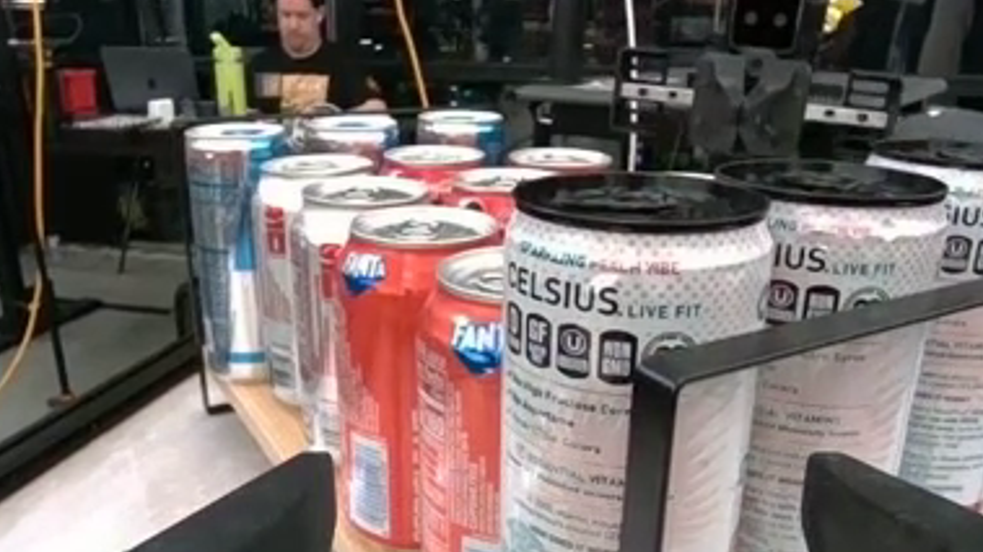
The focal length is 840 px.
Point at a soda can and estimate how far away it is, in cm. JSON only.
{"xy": [403, 239], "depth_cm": 28.2}
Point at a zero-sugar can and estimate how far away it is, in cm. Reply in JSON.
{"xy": [460, 335], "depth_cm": 22.9}
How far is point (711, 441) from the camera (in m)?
0.17
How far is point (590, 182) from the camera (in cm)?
19.2
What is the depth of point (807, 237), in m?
0.18
